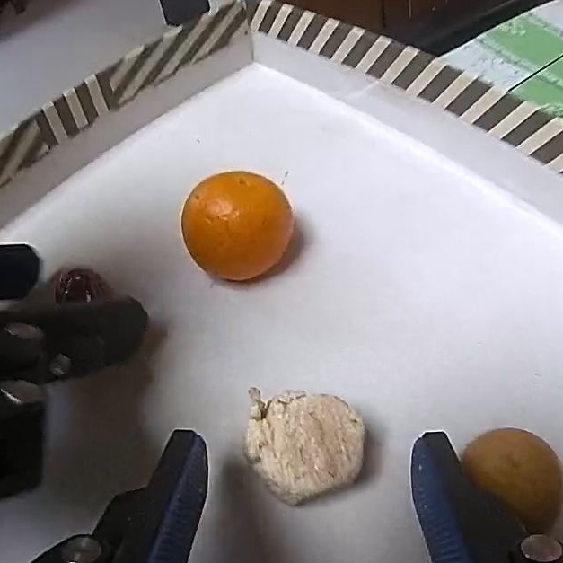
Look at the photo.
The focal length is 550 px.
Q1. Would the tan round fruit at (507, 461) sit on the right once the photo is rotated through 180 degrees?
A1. no

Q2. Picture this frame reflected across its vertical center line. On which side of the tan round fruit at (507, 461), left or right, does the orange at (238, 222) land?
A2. right

